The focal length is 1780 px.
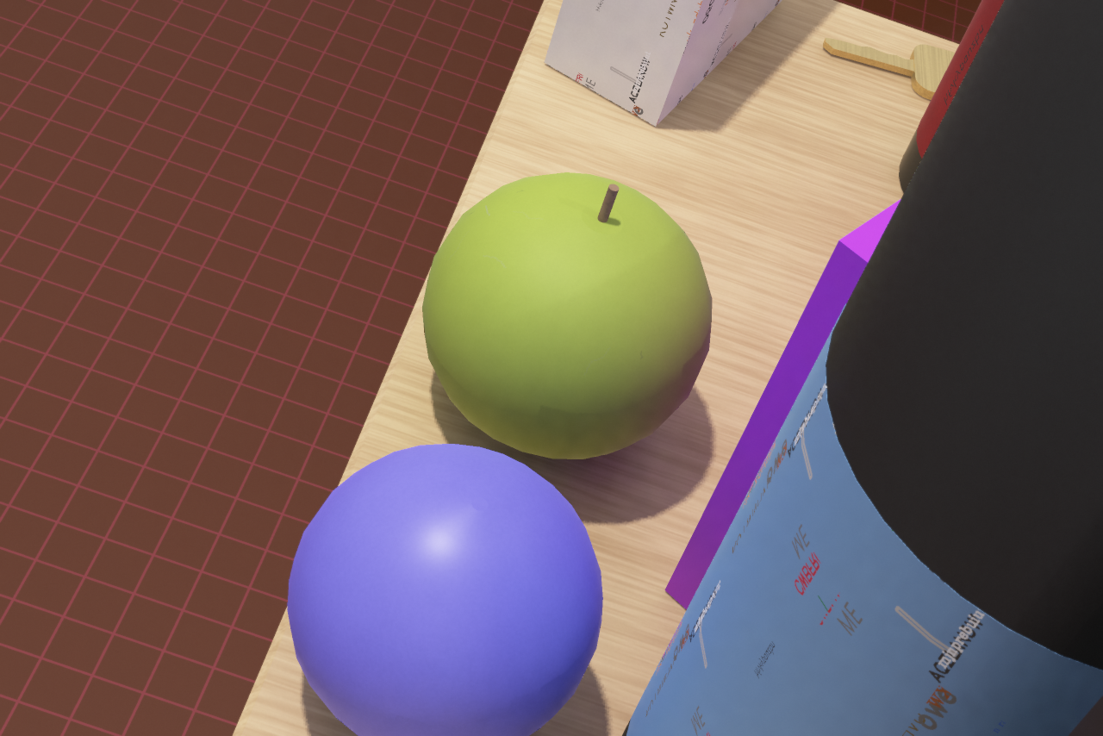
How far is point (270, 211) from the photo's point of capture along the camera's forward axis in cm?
187.4

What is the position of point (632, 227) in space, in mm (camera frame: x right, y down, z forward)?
(19, -34, 425)

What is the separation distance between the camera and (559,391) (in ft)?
1.366

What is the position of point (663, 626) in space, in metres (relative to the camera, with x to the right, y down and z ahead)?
(0.027, 0.063, 0.431)

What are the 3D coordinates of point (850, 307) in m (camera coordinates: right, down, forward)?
(0.046, -0.009, 0.271)

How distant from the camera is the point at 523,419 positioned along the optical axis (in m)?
0.423

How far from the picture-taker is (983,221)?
0.228 metres

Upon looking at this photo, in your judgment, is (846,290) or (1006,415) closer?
(1006,415)

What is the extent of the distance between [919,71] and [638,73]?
11.8 cm

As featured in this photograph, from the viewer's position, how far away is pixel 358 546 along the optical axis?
35.3 centimetres

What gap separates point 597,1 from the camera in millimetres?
547

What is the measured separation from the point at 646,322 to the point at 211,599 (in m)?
1.178

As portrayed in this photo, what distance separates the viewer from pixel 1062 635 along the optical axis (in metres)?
0.244

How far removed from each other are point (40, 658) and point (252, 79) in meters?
0.797

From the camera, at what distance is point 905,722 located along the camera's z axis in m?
0.269

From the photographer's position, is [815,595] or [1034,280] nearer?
[1034,280]

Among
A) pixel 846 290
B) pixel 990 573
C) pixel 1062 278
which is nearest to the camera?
pixel 1062 278

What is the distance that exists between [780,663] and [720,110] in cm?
32.1

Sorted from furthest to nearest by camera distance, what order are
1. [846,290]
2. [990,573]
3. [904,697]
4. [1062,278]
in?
[846,290], [904,697], [990,573], [1062,278]

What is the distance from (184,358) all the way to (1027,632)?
1520 mm

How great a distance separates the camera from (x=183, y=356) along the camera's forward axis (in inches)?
67.31

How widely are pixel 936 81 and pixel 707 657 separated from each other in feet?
1.165
